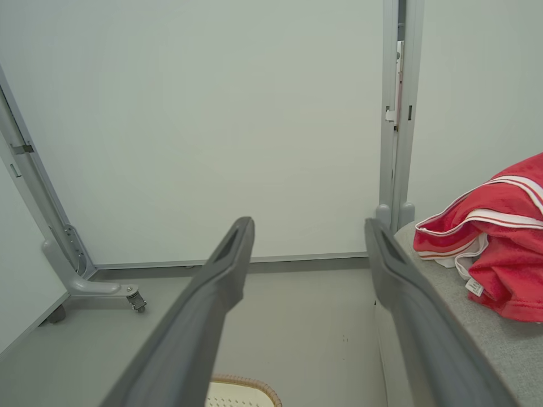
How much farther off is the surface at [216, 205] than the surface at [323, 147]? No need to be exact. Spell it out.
Eleven centimetres.
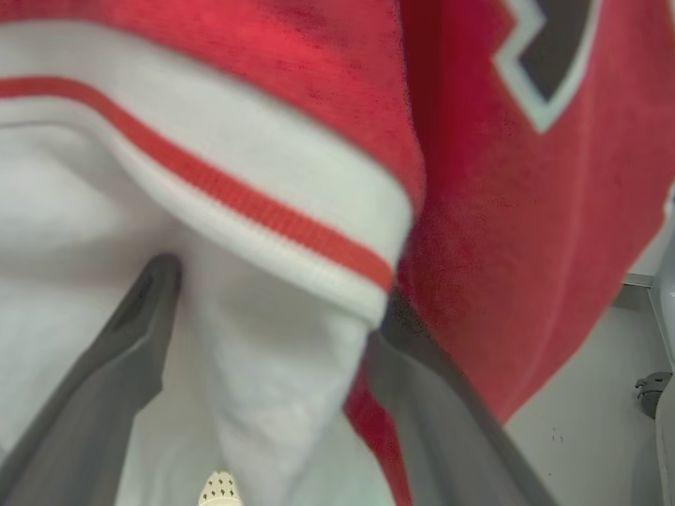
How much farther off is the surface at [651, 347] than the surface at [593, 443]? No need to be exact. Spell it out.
Eleven centimetres.
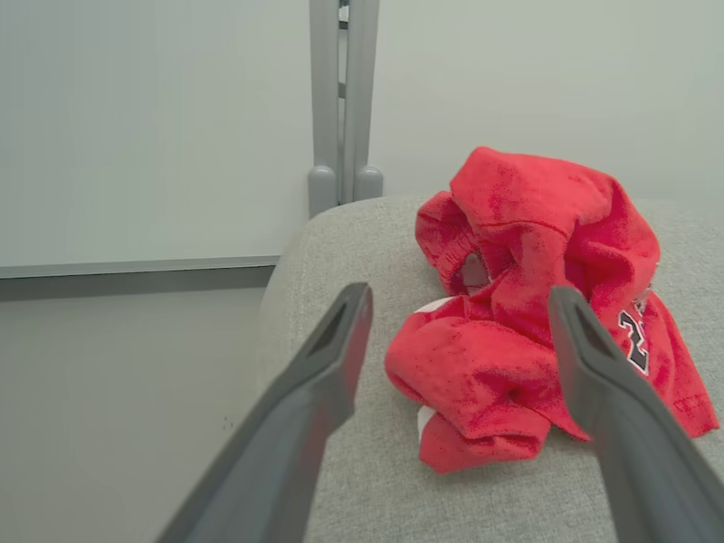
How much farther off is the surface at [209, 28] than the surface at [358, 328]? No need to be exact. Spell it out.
Forty-four centimetres.
